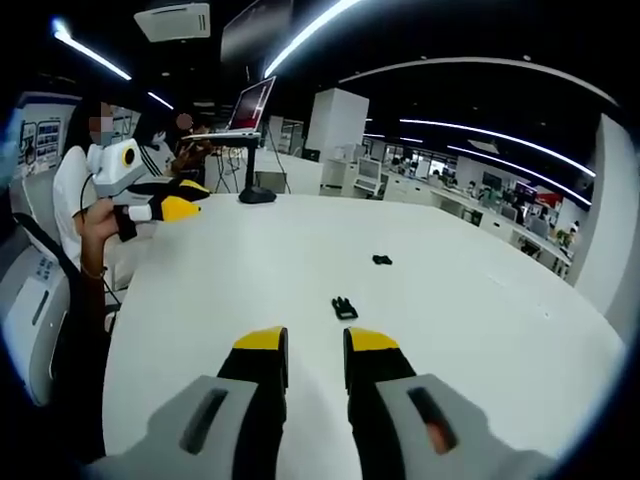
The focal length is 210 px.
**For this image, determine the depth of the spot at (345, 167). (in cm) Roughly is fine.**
430 cm

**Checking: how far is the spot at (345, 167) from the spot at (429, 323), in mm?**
4434 mm

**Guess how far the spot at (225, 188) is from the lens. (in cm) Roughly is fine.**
170 cm

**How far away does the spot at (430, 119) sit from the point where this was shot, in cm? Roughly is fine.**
405 cm

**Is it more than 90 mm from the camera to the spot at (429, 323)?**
yes

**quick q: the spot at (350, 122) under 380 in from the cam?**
yes

